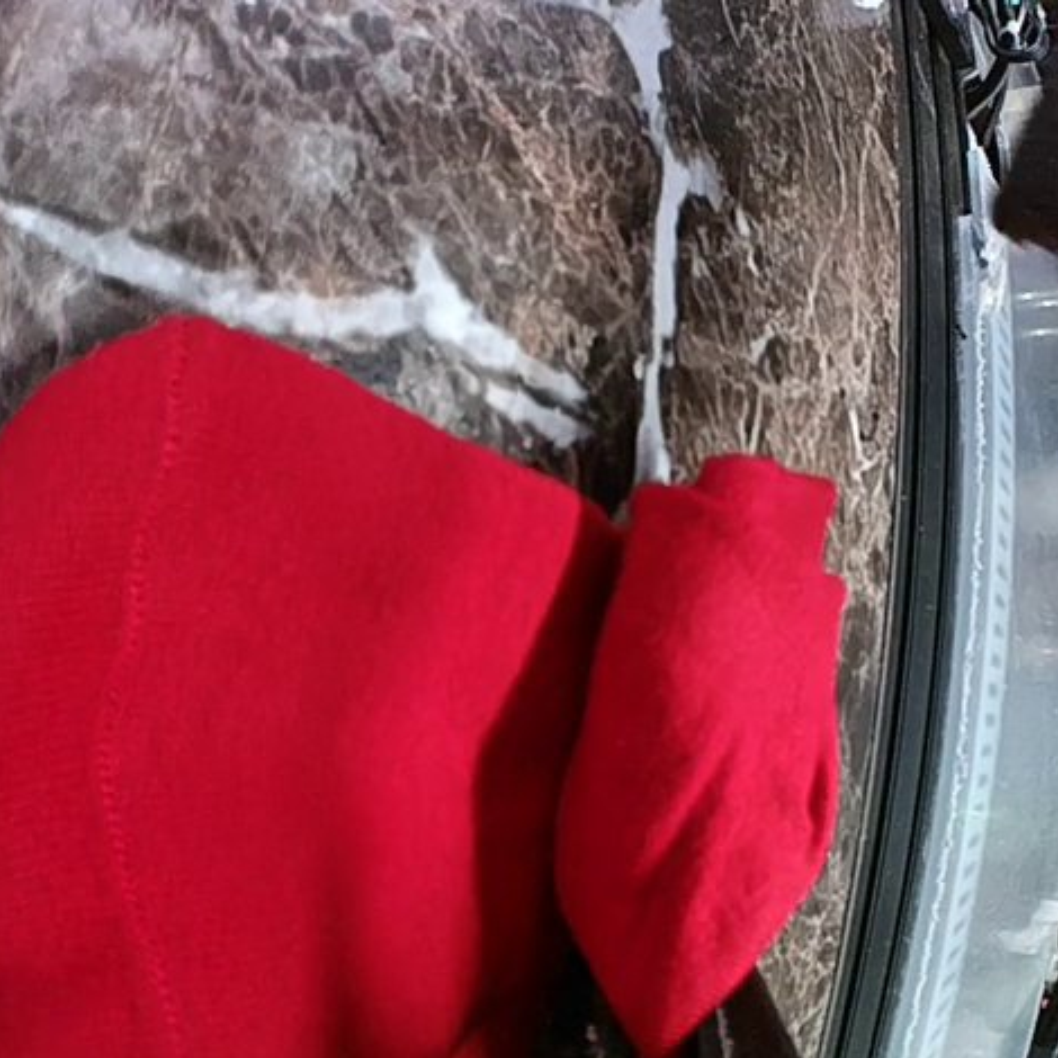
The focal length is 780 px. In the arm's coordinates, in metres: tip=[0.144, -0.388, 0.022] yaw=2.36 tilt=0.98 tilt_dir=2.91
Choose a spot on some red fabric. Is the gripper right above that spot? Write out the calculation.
Red fabric: pixel (280, 721)
Where the gripper would land: (599, 926)
Offset right in the image ~ -0.046 m
Offset up in the image ~ 0.036 m
Image right, in the arm's axes = (cos(yaw), sin(yaw)) = (cos(2.36), sin(2.36)) = (-0.710, 0.704)
Image up, in the arm's axes = (-sin(yaw), cos(yaw)) = (-0.704, -0.710)
Move = offset right * image right + offset up * image up = -0.046 * (-0.710, 0.704) + 0.036 * (-0.704, -0.710) = (0.007, -0.058) m
Target = tip + move = (0.144, -0.388) + (0.007, -0.058) = (0.151, -0.446) m
Distance to move = sqrt(0.007**2 + (-0.058)**2) = 0.058 m
Lined up (within 0.02 m)? 0.058 >= 0.02, so no
